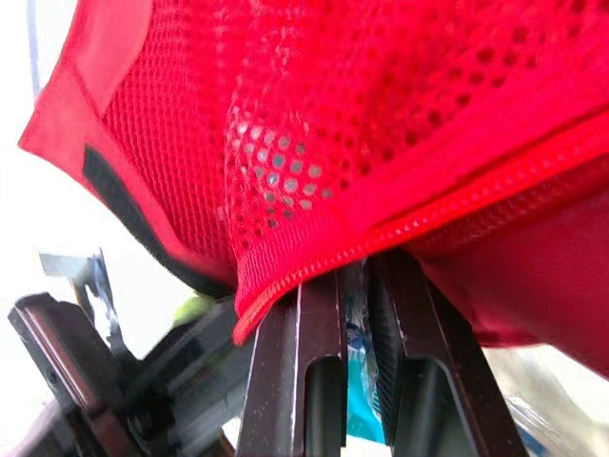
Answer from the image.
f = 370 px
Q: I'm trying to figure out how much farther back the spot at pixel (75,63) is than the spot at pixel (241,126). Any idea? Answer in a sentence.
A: Relative to the camera, the spot at pixel (75,63) is deeper than the spot at pixel (241,126) by 0.038 meters.
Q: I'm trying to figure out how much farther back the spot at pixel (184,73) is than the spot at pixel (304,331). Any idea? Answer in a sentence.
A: Relative to the camera, the spot at pixel (184,73) is deeper than the spot at pixel (304,331) by 0.042 meters.
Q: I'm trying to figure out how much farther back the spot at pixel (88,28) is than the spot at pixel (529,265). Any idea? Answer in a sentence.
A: Relative to the camera, the spot at pixel (88,28) is deeper than the spot at pixel (529,265) by 0.047 meters.
